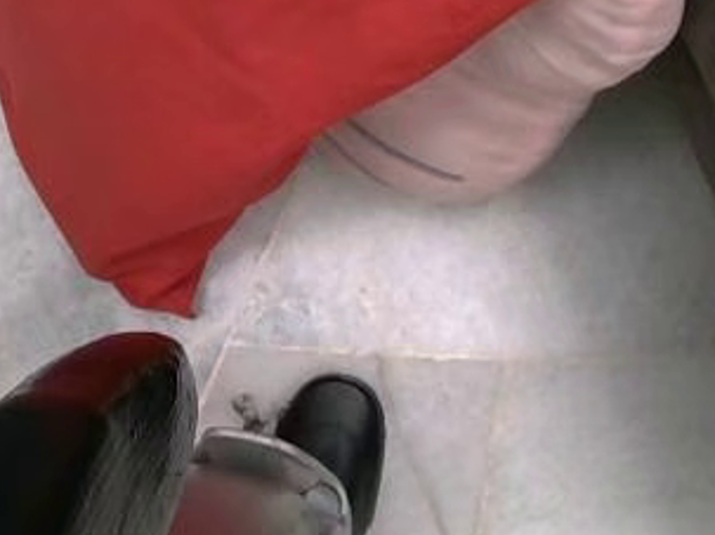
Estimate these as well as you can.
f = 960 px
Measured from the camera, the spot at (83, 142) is 19.9 inches away.
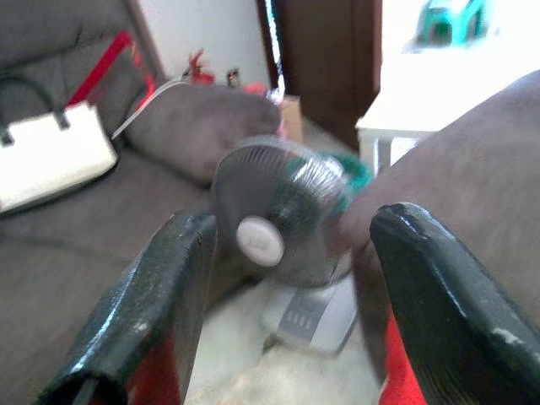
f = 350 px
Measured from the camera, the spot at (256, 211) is 25.3 inches away.
